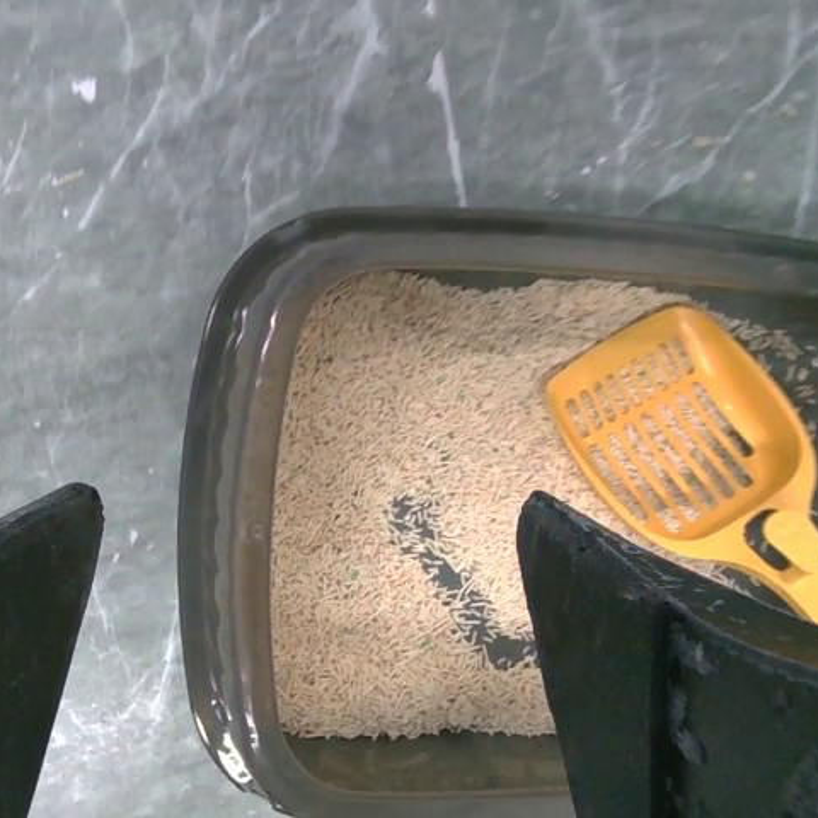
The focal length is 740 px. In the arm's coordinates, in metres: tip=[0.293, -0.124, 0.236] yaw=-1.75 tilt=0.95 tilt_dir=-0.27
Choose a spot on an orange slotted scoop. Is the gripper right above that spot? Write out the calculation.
Orange slotted scoop: at (675, 416)
Going straight down, the gripper lands at: (277, 479)
Offset right in the picture: about 0.209 m
Offset up in the picture: about 0.031 m
Picture right, in the arm's axes = (cos(yaw), sin(yaw)) = (cos(-1.75), sin(-1.75)) = (-0.178, -0.984)
Picture up, in the arm's axes = (-sin(yaw), cos(yaw)) = (0.984, -0.178)
Move = offset right * picture right + offset up * picture up = 0.209 * (-0.178, -0.984) + 0.031 * (0.984, -0.178) = (-0.007, -0.211) m
Target = tip + move = (0.293, -0.124) + (-0.007, -0.211) = (0.286, -0.335) m
Length of the move = sqrt((-0.007)^2 + (-0.211)^2) = 0.211 m
Lined up (within 0.02 m)? 0.211 >= 0.02, so no
